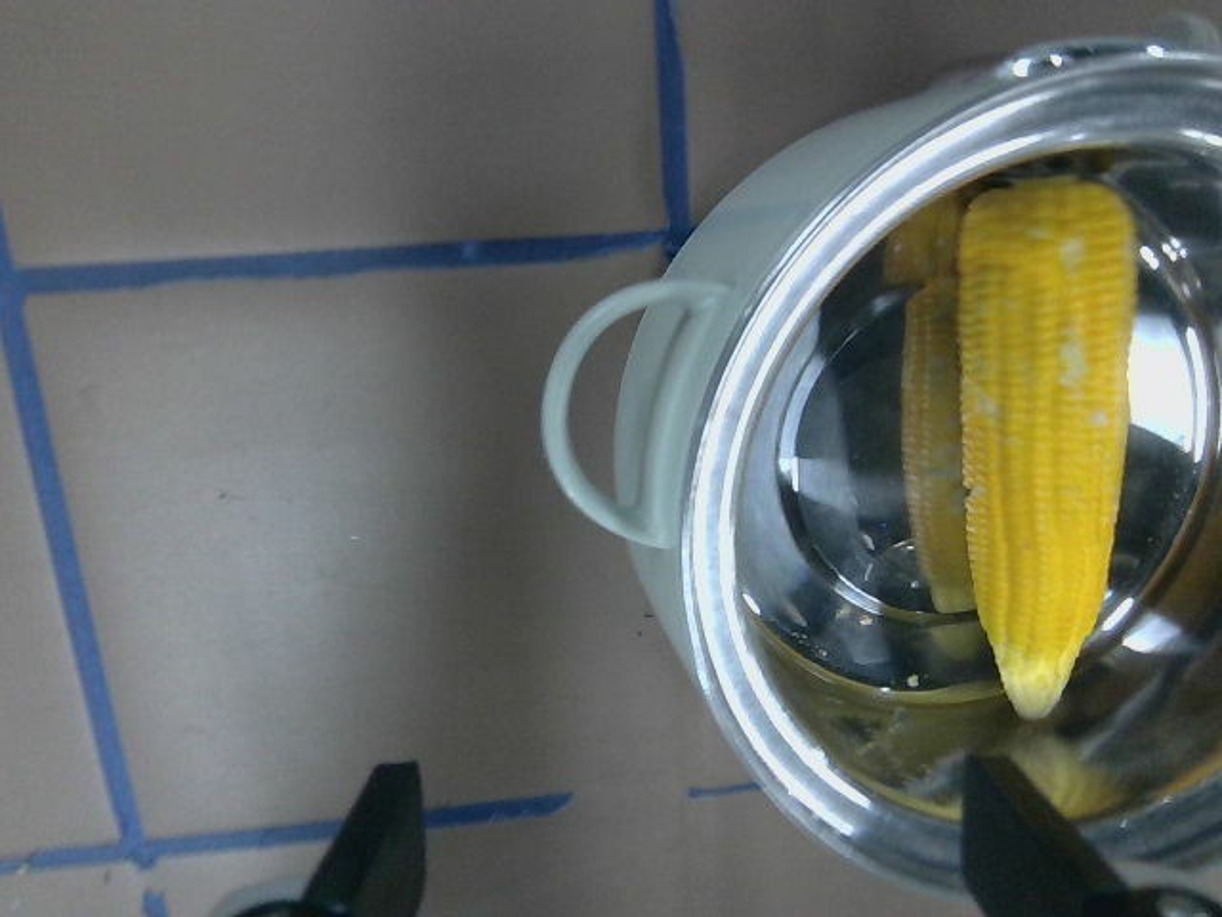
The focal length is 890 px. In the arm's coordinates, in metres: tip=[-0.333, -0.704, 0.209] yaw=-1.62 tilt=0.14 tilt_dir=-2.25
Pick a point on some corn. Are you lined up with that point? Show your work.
Corn: pixel (1045, 243)
Spot straight below the gripper: (592, 507)
Offset right in the picture ~ 0.126 m
Offset up in the picture ~ 0.097 m
Picture right, in the arm's axes = (cos(yaw), sin(yaw)) = (cos(-1.62), sin(-1.62)) = (-0.049, -0.999)
Picture up, in the arm's axes = (-sin(yaw), cos(yaw)) = (0.999, -0.049)
Move = offset right * picture right + offset up * picture up = 0.126 * (-0.049, -0.999) + 0.097 * (0.999, -0.049) = (0.091, -0.131) m
New position = tip + move = (-0.333, -0.704) + (0.091, -0.131) = (-0.242, -0.835) m
Distance to move = sqrt(0.091**2 + (-0.131)**2) = 0.160 m
Lined up (within 0.02 m)? 0.160 >= 0.02, so no
